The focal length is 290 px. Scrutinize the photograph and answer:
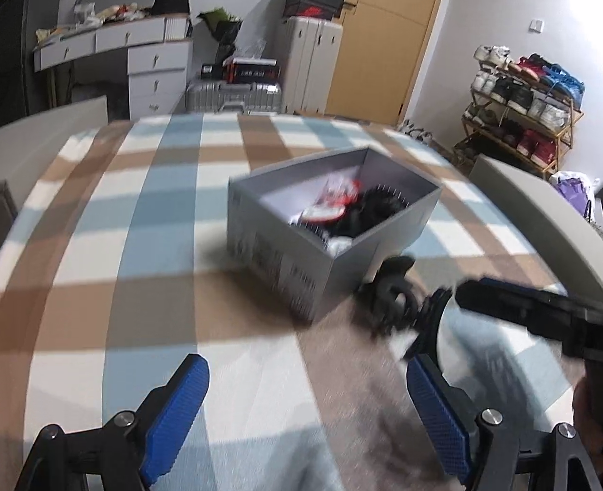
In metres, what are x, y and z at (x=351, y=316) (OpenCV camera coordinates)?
(0.036, 0.051, 0.205)

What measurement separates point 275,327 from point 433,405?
0.125 meters

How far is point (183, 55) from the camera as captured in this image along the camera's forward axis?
49.47 inches

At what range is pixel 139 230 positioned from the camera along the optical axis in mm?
238

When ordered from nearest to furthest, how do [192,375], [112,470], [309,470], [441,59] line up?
[112,470]
[192,375]
[309,470]
[441,59]

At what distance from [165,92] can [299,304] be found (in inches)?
65.93

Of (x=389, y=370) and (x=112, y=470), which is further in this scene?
(x=389, y=370)

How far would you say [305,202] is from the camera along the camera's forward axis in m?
0.280

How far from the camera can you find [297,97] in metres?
1.568

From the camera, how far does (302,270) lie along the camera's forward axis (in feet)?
0.579

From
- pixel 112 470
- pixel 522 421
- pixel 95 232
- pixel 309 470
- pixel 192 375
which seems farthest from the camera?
pixel 95 232

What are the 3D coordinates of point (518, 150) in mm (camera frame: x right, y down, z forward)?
(1102, -534, 1149)

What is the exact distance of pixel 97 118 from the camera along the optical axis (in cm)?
44.2

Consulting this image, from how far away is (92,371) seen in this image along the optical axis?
135mm

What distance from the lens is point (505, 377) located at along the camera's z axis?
179 millimetres

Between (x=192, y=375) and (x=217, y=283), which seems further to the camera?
(x=217, y=283)

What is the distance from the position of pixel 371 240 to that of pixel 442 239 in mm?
177

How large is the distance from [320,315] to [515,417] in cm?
17.8

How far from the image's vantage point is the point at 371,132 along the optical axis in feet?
1.913

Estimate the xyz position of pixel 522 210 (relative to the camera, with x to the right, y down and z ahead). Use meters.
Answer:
(0.394, -0.078, 0.416)

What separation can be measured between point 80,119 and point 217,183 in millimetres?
342

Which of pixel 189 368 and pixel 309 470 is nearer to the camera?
pixel 189 368

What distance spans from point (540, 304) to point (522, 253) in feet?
1.051
